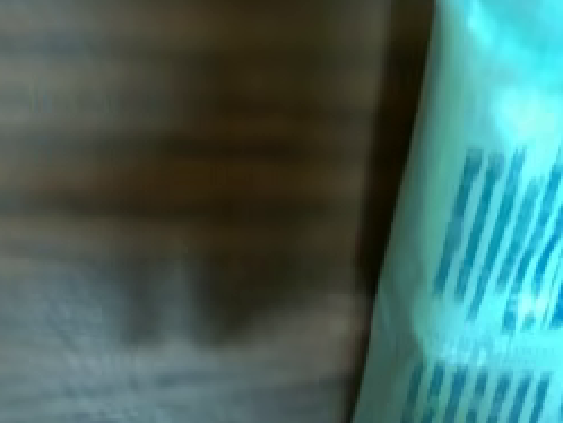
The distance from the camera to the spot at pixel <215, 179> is 102 millimeters.
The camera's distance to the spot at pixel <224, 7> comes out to 94 millimeters.
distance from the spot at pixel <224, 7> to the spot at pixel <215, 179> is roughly 23 millimeters
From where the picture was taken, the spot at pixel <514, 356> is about 104 millimeters away.
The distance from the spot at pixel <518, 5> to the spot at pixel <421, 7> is 11 millimeters.
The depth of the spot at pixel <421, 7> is 98 millimeters.
